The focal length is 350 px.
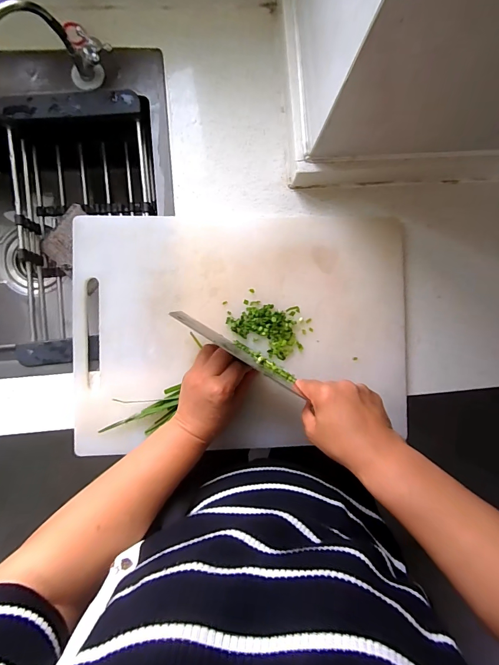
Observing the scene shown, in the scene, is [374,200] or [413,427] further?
[413,427]

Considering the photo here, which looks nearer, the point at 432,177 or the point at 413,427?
the point at 432,177

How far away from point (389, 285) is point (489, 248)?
17.3 centimetres

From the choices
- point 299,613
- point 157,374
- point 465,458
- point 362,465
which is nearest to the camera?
point 299,613

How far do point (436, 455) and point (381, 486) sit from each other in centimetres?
129.2

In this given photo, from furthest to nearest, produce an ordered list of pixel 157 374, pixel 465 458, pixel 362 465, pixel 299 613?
pixel 465 458 > pixel 157 374 > pixel 362 465 > pixel 299 613

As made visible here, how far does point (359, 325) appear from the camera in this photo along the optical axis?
489 millimetres

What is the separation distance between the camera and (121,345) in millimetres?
463

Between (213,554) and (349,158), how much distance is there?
1.490ft

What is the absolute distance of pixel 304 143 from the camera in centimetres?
43.9

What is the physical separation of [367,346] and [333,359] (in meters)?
0.053

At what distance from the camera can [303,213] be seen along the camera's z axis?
0.483 m

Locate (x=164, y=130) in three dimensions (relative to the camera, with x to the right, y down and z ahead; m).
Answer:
(-0.115, -0.278, 0.474)

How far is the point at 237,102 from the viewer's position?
0.491 m

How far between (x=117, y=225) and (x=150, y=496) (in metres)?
0.322

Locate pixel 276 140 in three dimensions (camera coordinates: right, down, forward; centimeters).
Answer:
(3.9, -27.4, 48.8)

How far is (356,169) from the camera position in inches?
17.95

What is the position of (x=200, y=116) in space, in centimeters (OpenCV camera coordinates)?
(-6.7, -30.4, 48.2)

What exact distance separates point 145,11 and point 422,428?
1.511 metres

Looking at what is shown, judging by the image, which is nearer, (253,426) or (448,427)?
(253,426)

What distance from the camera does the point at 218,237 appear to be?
1.545 feet

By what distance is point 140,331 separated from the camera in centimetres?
46.5

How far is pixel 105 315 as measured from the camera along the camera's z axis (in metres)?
0.457
